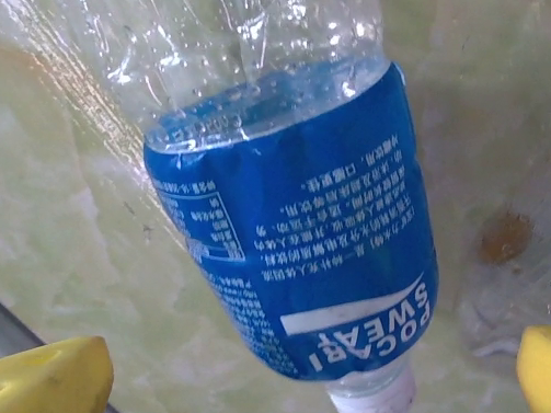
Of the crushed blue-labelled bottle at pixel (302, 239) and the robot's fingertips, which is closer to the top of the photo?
the crushed blue-labelled bottle at pixel (302, 239)
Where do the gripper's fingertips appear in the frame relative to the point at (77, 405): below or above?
above
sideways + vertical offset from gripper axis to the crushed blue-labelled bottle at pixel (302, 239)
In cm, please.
left: 0.2 cm and up: 2.4 cm
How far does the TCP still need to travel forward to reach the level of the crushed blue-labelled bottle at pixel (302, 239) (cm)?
around 0.8 cm
